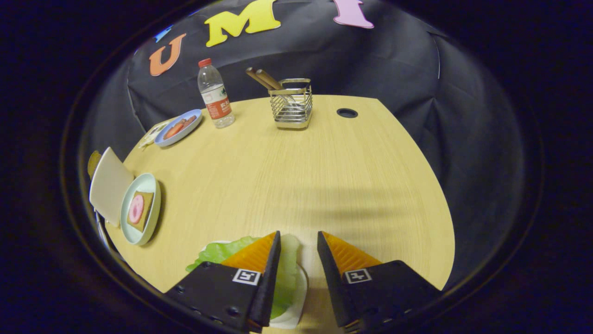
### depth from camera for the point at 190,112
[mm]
423

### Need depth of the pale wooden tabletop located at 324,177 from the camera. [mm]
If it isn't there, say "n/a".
221

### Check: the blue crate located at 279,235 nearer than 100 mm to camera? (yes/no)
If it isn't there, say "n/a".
n/a

